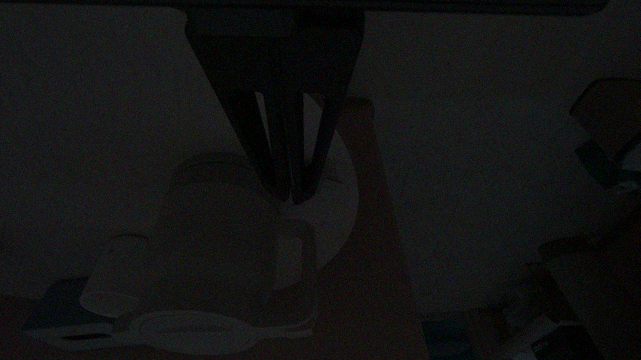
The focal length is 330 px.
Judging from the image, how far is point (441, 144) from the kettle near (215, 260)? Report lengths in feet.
roughly 4.2 ft

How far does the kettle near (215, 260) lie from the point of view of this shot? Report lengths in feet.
roughly 1.0 ft

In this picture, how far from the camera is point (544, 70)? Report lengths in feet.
roughly 3.8 ft

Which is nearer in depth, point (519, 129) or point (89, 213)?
point (89, 213)

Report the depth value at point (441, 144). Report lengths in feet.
roughly 4.6 ft

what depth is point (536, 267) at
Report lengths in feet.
roughly 7.0 ft

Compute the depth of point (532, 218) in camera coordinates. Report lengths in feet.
roughly 5.9 ft

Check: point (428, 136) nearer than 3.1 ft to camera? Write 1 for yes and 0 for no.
0

